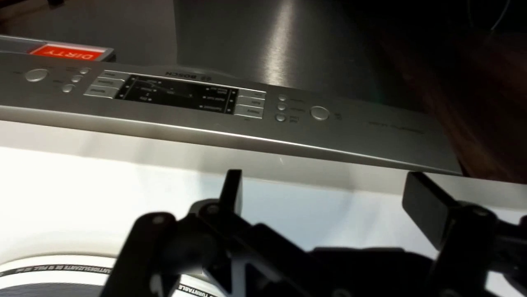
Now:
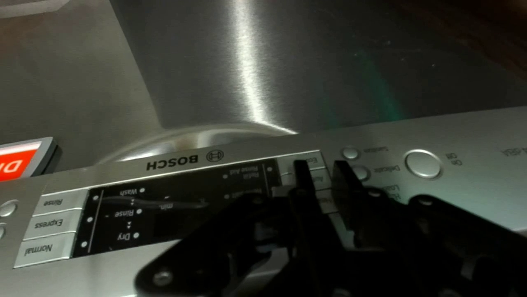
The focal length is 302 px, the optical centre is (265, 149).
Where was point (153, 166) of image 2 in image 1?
[169, 74]
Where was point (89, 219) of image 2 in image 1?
[127, 86]
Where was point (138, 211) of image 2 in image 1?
[154, 90]
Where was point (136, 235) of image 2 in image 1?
[149, 99]
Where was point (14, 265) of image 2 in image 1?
[83, 93]
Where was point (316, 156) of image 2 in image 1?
[262, 94]
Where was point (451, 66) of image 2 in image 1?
[381, 83]
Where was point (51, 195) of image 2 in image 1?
[109, 71]
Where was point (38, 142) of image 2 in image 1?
[104, 49]
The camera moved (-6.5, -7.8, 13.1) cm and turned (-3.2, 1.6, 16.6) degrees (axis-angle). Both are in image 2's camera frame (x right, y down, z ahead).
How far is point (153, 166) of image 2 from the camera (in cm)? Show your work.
In image 1: (169, 74)
Lens distortion: small
Without the rotation = (169, 74) rotated by (3.2, -1.6, -16.6) degrees = (138, 88)
Disparity in y = 88 - 166 = -78 px
Pixels from centre = 88 - 149 = -61 px
Depth = (focal length × move down - pixels from centre × move ahead) / disparity = (302 × (-7.8) - (-61) × 13.1) / (-78) = (-2355.6 - (-799.1)) / (-78) = -1556.5 / (-78) = 20.0 cm
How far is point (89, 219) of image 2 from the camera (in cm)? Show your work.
In image 1: (127, 86)
Lens distortion: small
Without the rotation = (127, 86) rotated by (3.2, -1.6, -16.6) degrees = (100, 112)
Disparity in y = 112 - 219 = -107 px
Pixels from centre = 112 - 149 = -37 px
Depth = (focal length × move down - pixels from centre × move ahead) / disparity = (302 × (-7.8) - (-37) × 13.1) / (-107) = (-2355.6 - (-484.7)) / (-107) = -1870.9 / (-107) = 17.5 cm
